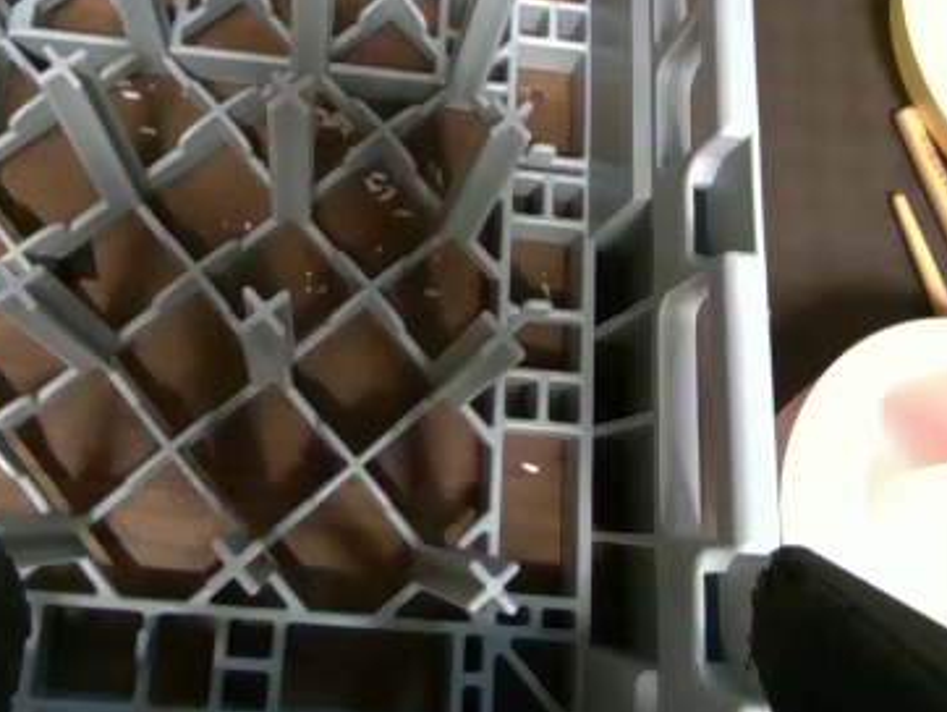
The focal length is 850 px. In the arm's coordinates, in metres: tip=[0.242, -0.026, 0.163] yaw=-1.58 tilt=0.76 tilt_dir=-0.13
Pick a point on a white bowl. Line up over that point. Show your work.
White bowl: pixel (929, 427)
Spot straight below the gripper: (321, 560)
Offset right in the image: about 0.170 m
Offset up in the image: about 0.037 m
Image right, in the arm's axes = (cos(yaw), sin(yaw)) = (cos(-1.58), sin(-1.58)) = (-0.009, -1.000)
Image up, in the arm's axes = (-sin(yaw), cos(yaw)) = (1.000, -0.009)
Move = offset right * image right + offset up * image up = 0.170 * (-0.009, -1.000) + 0.037 * (1.000, -0.009) = (0.035, -0.170) m
Goal = tip + move = (0.242, -0.026) + (0.035, -0.170) = (0.277, -0.196) m
Length of the move = sqrt(0.035^2 + (-0.170)^2) = 0.174 m
Lined up before moving (within 0.02 m)? 0.174 >= 0.02, so no
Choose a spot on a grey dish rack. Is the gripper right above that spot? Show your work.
Grey dish rack: pixel (328, 260)
Spot straight below the gripper: (321, 560)
Offset right in the image: about -0.001 m
Offset up in the image: about 0.092 m
Image right, in the arm's axes = (cos(yaw), sin(yaw)) = (cos(-1.58), sin(-1.58)) = (-0.009, -1.000)
Image up, in the arm's axes = (-sin(yaw), cos(yaw)) = (1.000, -0.009)
Move = offset right * image right + offset up * image up = -0.001 * (-0.009, -1.000) + 0.092 * (1.000, -0.009) = (0.092, 0.000) m
Goal = tip + move = (0.242, -0.026) + (0.092, 0.000) = (0.334, -0.026) m
Length of the move = sqrt(0.092^2 + 0.000^2) = 0.092 m
Lined up (within 0.02 m)? 0.092 >= 0.02, so no
